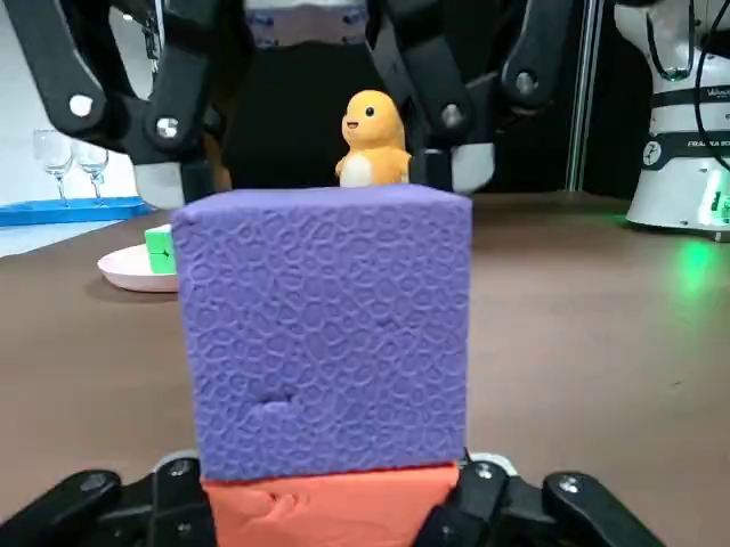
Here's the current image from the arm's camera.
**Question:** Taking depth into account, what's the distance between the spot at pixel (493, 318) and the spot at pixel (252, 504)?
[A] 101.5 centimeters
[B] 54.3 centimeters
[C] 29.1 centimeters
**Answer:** C

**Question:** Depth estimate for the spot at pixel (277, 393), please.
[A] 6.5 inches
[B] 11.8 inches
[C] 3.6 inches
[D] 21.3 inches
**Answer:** C

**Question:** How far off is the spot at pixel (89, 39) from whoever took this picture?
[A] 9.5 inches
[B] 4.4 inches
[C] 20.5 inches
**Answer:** B

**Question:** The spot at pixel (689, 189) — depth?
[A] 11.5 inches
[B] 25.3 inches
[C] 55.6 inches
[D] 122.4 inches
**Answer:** B

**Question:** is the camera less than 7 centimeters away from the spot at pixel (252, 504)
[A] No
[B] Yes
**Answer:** A

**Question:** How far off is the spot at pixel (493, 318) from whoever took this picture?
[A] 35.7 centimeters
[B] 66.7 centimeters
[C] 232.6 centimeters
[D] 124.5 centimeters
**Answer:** A

